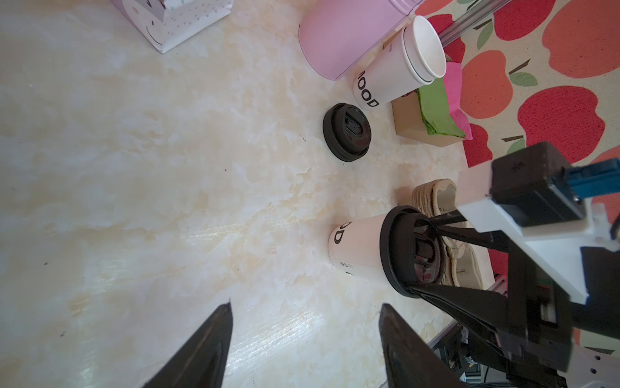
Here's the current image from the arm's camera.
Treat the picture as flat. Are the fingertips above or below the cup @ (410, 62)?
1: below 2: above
1
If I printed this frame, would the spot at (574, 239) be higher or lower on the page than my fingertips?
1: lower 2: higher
2
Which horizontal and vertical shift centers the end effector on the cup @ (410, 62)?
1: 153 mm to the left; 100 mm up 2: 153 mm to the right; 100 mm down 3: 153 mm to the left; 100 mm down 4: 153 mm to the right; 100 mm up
4
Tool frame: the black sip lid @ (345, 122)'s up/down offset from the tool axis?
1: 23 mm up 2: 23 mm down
1
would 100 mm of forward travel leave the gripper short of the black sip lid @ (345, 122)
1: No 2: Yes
2
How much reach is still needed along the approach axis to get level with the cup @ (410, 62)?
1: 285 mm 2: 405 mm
1
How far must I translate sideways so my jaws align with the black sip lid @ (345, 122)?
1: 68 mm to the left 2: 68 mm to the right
2
